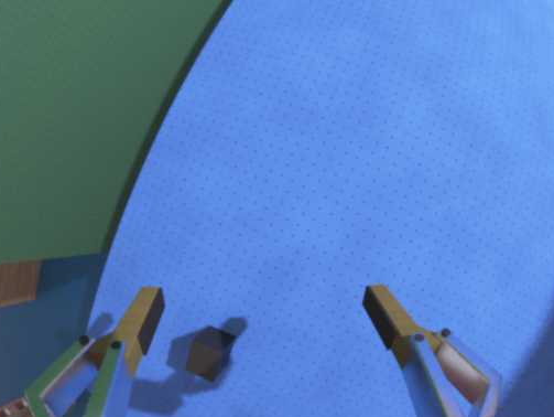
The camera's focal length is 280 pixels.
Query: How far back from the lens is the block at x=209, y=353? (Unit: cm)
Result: 22.2 centimeters
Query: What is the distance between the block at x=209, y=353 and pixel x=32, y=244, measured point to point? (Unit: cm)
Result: 57.4 centimeters
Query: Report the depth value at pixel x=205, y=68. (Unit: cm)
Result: 27.8 centimeters
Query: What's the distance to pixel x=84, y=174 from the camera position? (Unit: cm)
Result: 57.4 centimeters
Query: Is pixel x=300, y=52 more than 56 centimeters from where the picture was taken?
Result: No
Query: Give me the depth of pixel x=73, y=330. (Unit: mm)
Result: 1383 millimeters
